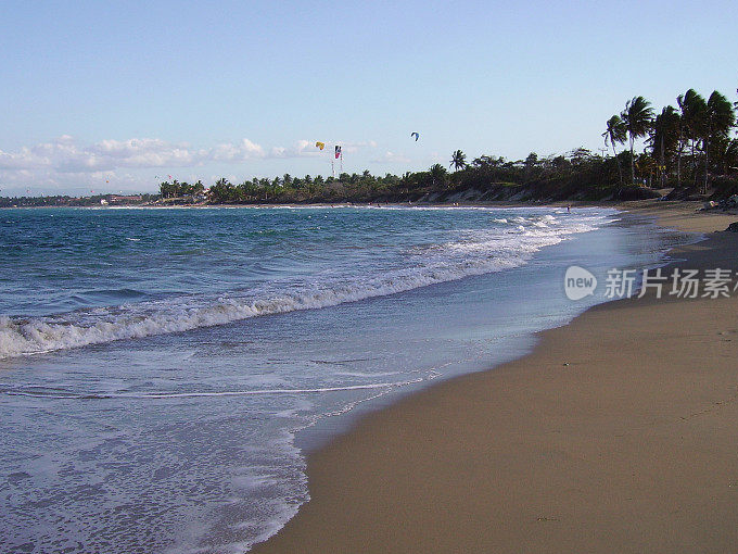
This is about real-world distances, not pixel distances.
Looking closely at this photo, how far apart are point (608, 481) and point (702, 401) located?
1.70 metres

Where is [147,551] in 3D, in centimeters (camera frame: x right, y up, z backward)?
(-97, -120, -279)

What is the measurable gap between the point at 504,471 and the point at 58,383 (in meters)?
4.41

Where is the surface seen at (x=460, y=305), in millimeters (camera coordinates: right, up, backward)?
(1477, -465, -10296)

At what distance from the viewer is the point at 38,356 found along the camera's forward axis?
733cm

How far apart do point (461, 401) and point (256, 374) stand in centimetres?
216

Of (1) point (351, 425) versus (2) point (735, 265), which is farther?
(2) point (735, 265)

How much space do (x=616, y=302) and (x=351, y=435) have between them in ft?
22.8

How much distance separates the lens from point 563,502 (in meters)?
3.07

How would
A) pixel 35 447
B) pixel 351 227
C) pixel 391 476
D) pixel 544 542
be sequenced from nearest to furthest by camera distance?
1. pixel 544 542
2. pixel 391 476
3. pixel 35 447
4. pixel 351 227

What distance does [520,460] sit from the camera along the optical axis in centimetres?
364

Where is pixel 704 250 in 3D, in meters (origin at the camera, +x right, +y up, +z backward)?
(8.82, 0.70, -16.79)

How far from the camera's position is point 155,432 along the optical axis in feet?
14.5

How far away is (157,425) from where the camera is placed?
15.0ft

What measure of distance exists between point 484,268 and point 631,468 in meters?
12.9

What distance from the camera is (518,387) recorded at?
5.26 meters

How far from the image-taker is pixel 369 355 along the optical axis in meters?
6.80

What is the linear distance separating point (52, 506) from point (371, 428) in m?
1.98

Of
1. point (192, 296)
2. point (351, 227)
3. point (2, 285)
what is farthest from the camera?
point (351, 227)

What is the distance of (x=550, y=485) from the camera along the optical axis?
10.8ft

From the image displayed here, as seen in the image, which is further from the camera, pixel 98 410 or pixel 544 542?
pixel 98 410

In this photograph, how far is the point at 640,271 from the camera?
13.6m

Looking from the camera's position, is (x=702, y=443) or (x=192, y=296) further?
(x=192, y=296)
